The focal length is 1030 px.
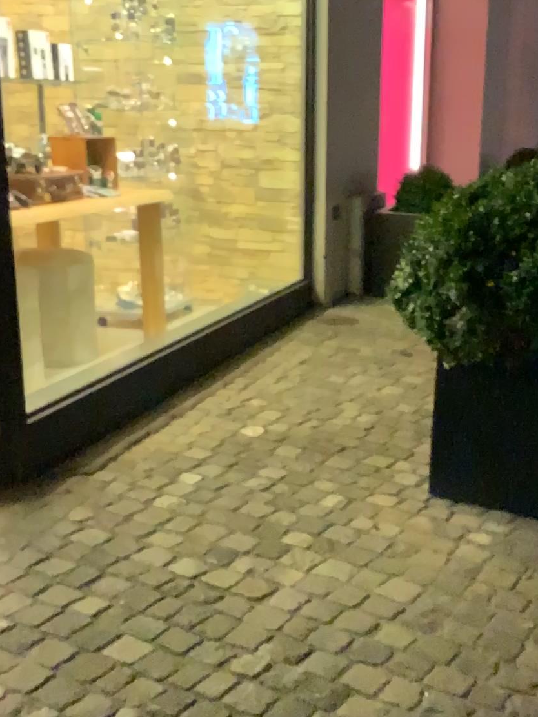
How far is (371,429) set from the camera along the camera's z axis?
381 centimetres

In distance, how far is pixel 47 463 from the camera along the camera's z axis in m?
3.39

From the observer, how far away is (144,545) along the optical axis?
2818mm

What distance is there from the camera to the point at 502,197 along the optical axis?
293 centimetres

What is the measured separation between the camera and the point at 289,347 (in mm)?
4961

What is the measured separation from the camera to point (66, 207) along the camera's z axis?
440 cm

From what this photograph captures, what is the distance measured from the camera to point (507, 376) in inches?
116

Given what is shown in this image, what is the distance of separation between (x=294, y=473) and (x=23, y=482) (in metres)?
0.85

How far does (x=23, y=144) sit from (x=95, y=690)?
328cm

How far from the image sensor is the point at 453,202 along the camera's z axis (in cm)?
304

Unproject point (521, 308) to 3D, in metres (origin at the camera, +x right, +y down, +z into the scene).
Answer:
(0.67, -0.13, 2.71)

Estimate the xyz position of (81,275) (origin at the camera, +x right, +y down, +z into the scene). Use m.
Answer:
(-0.85, -0.38, 4.74)

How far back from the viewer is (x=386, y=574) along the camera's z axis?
8.71ft

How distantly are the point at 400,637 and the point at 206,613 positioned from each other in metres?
0.46

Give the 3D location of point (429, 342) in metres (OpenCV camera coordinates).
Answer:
(0.47, -0.05, 3.02)
